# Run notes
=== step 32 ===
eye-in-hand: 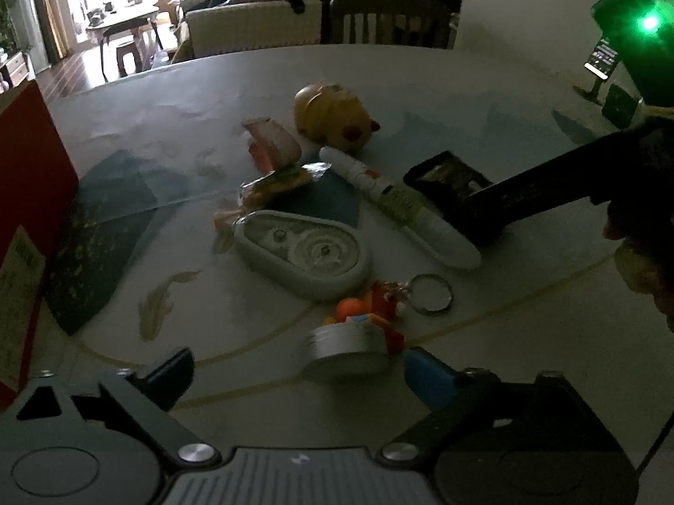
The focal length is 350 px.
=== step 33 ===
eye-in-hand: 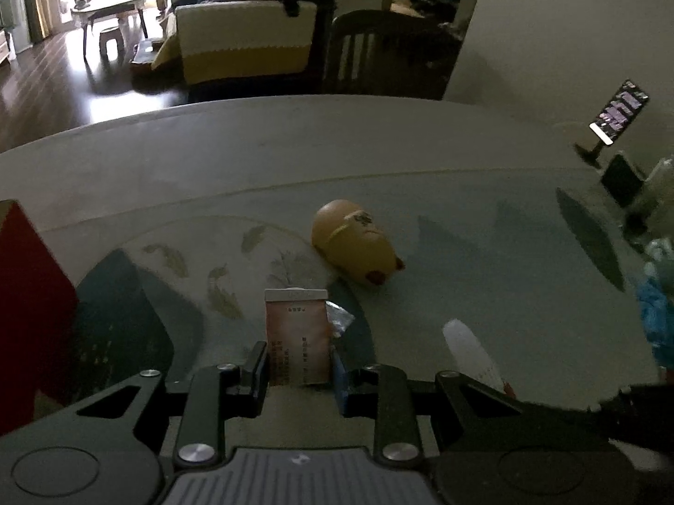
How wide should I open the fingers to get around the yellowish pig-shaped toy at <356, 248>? About 4.7 centimeters
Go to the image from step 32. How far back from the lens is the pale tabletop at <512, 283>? About 19.9 centimeters
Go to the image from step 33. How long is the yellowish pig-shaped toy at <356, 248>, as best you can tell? About 7.6 centimeters
